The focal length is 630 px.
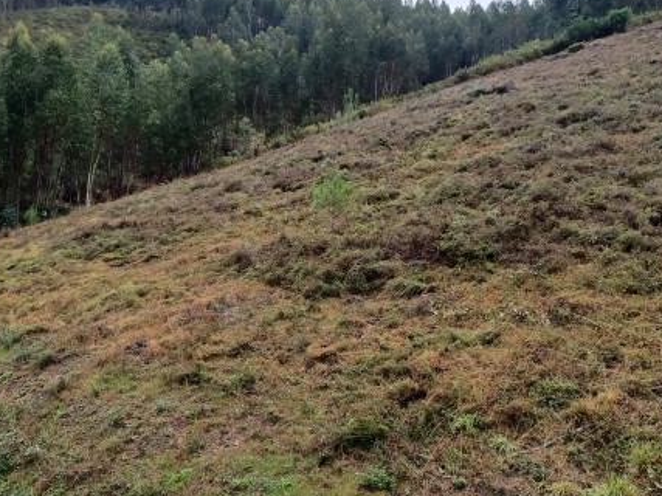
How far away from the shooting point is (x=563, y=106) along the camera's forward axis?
29.2 metres

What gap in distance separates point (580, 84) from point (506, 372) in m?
26.4

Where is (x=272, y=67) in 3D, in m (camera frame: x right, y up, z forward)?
(-6.93, 21.23, 72.97)

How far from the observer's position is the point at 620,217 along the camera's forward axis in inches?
619

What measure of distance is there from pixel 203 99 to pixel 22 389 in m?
46.9

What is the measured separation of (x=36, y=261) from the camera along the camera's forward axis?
26.9 meters

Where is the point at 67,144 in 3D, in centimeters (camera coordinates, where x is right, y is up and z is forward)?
(-2058, 808, 4887)

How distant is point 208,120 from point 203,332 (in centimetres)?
4656

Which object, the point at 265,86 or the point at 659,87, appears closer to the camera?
the point at 659,87

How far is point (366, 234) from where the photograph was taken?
1936cm

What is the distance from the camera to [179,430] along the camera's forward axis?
1194cm

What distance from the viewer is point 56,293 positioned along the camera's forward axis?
71.5ft

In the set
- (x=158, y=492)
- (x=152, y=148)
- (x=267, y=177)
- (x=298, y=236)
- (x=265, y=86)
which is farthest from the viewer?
(x=265, y=86)

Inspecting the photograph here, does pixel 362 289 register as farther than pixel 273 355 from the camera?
Yes

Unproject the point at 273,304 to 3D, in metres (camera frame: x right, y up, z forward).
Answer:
(-1.50, -1.46, 16.56)

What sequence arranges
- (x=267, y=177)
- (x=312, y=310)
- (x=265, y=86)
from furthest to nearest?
(x=265, y=86)
(x=267, y=177)
(x=312, y=310)

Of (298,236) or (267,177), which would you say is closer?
(298,236)

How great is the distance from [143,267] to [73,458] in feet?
39.0

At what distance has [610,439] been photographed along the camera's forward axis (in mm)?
8802

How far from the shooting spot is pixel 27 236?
33.3 metres

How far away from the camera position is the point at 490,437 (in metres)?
9.51

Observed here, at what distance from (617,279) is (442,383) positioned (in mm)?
4853

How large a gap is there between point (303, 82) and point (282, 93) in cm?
276
